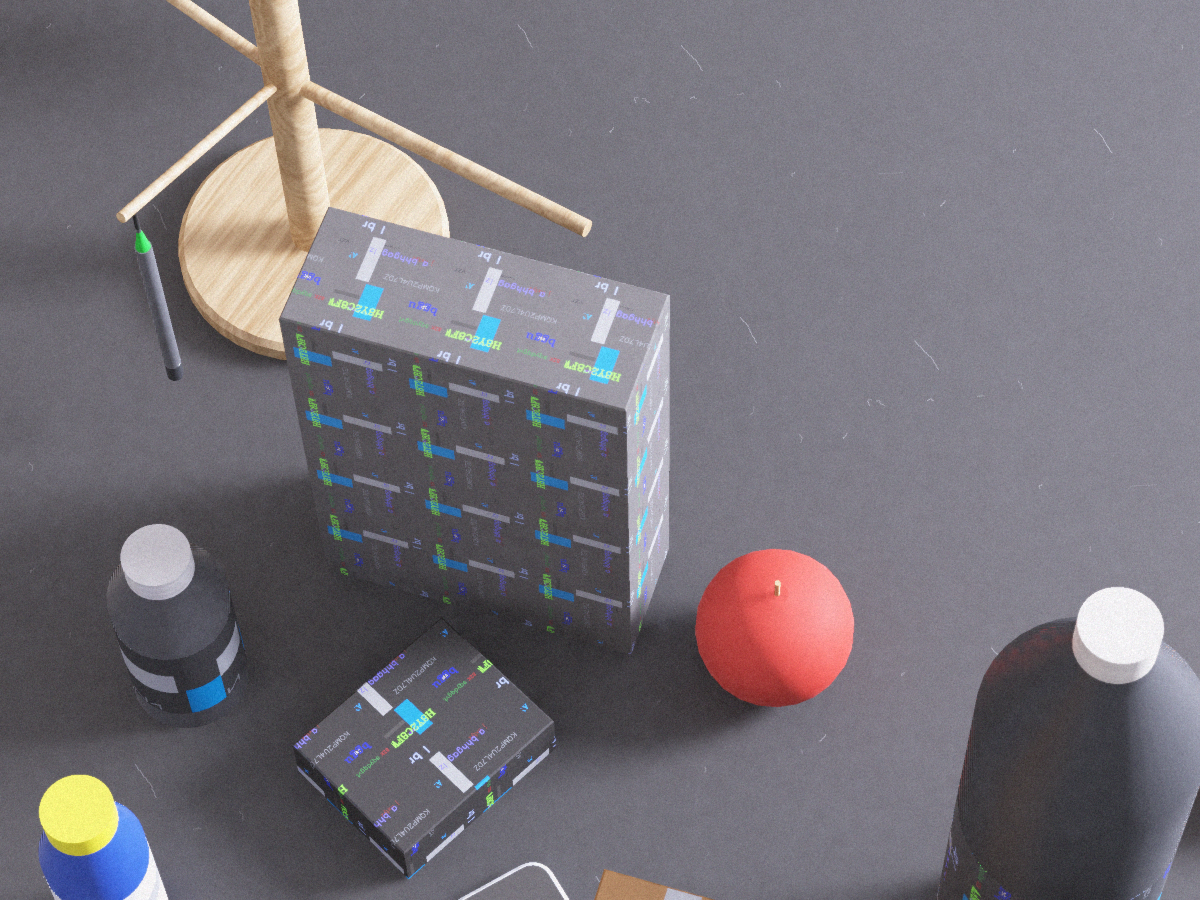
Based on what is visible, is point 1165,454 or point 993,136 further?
point 993,136

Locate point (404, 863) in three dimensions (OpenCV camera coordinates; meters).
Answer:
(-0.085, 0.181, 1.367)

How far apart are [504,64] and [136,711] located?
15.76 inches

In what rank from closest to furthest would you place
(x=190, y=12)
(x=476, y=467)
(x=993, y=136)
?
1. (x=476, y=467)
2. (x=190, y=12)
3. (x=993, y=136)

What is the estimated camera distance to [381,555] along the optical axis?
1429mm

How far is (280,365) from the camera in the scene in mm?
1518

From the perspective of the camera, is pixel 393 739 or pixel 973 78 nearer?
pixel 393 739

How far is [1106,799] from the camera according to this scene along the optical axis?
3.704 ft

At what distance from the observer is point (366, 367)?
1.28 m

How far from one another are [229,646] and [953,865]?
34.2 cm

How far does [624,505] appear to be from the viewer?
1.31 metres

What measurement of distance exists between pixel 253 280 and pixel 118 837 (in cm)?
34.9

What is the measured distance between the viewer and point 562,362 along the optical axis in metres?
1.26

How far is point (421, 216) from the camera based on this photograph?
154.4 cm

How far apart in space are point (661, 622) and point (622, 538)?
113 millimetres

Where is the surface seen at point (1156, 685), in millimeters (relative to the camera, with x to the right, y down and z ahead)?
(198, 84, 1112)

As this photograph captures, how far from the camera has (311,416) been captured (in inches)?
52.59

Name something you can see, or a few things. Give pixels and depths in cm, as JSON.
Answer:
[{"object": "bottle", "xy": [1078, 761], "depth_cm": 112.2}]
